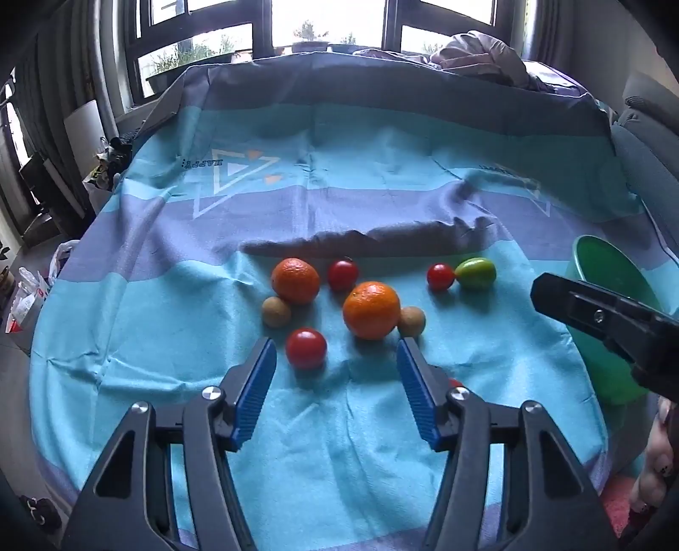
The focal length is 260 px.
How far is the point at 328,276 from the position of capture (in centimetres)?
23.8

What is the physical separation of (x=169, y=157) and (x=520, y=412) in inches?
22.32

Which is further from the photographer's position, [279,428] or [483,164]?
[483,164]

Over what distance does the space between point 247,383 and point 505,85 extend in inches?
28.39

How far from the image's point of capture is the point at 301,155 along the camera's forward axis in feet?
1.394

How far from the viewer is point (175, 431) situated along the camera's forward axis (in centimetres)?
6.0

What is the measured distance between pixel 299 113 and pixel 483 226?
1.317ft

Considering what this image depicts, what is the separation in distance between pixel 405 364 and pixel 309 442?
9.8 cm

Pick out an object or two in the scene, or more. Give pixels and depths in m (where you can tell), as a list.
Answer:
- small tan round fruit (411, 321): 0.197 m
- green fruit (475, 273): 0.231 m
- red tomato (306, 348): 0.178 m
- windows (326, 21)
- striped cloth (339, 444): 0.146 m

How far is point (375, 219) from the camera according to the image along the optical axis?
0.976ft

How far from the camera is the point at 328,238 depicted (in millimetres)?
250

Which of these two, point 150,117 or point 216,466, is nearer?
point 216,466

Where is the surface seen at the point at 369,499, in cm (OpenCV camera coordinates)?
(1.7, 12.8, 10.8)

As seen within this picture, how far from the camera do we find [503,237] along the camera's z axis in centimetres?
25.6

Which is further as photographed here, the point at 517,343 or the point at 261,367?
the point at 517,343

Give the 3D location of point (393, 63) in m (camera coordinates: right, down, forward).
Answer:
(0.120, -0.485, 0.432)

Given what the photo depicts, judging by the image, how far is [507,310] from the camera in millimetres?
222

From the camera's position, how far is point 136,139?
39.7cm
